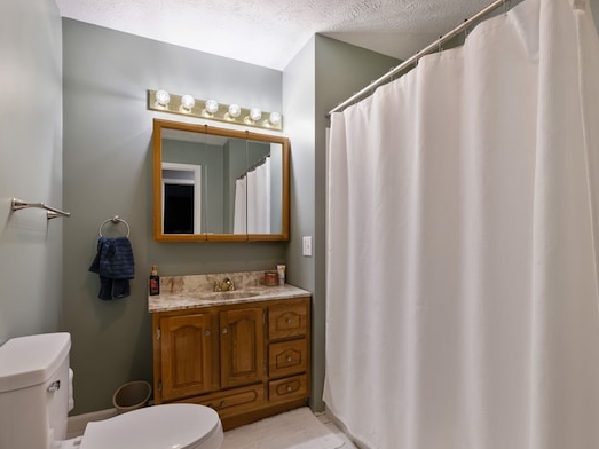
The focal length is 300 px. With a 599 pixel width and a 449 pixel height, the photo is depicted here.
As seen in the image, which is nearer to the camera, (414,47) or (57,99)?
(57,99)

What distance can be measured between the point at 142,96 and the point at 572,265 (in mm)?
2475

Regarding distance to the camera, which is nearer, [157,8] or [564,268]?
[564,268]

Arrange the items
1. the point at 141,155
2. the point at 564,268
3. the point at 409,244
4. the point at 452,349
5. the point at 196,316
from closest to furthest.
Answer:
the point at 564,268, the point at 452,349, the point at 409,244, the point at 196,316, the point at 141,155

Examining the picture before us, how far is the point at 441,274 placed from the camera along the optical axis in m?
1.15

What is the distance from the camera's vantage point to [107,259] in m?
1.85

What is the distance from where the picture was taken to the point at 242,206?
7.53ft

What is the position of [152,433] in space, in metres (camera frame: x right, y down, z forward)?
(-0.56, 0.80, 1.11)

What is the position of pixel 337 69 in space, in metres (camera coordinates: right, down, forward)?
(0.27, -1.07, 2.12)

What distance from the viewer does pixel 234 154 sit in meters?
2.30

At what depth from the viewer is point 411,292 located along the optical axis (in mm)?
1229

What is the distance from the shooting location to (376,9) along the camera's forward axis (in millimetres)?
1860

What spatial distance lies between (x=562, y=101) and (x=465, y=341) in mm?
809

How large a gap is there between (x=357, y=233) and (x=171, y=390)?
4.50 ft

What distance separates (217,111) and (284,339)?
1.72m

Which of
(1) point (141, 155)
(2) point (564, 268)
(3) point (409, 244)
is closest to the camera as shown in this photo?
(2) point (564, 268)

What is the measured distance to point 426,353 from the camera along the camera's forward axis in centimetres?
116

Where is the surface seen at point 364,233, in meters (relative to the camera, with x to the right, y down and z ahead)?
(0.36, 0.05, 1.63)

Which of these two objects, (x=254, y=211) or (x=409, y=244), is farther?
(x=254, y=211)

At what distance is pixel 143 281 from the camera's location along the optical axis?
205 cm

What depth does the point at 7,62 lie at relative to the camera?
1.13 meters

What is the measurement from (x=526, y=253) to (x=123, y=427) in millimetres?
1604

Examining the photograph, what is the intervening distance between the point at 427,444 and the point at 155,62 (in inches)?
108
